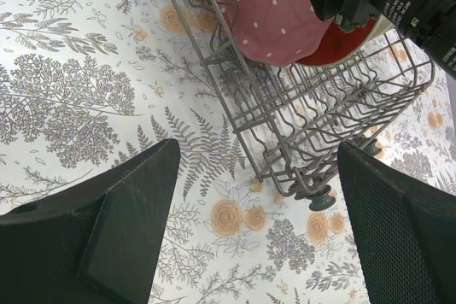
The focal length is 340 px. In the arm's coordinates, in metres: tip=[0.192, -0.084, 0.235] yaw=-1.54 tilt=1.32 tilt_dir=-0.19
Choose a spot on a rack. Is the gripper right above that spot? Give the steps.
Rack: at (295, 111)
Where the gripper would land: (107, 192)
Offset right in the image ≈ 0.228 m
Offset up in the image ≈ 0.128 m
Image right, in the arm's axes = (cos(yaw), sin(yaw)) = (cos(-1.54), sin(-1.54)) = (0.031, -1.000)
Image up, in the arm's axes = (-sin(yaw), cos(yaw)) = (1.000, 0.031)
Move = offset right * image right + offset up * image up = 0.228 * (0.031, -1.000) + 0.128 * (1.000, 0.031) = (0.135, -0.224) m
Target = tip + move = (0.192, -0.084) + (0.135, -0.224) = (0.327, -0.308) m
Length of the move = sqrt(0.135^2 + (-0.224)^2) = 0.262 m
Lined up (within 0.02 m)? 0.262 >= 0.02, so no
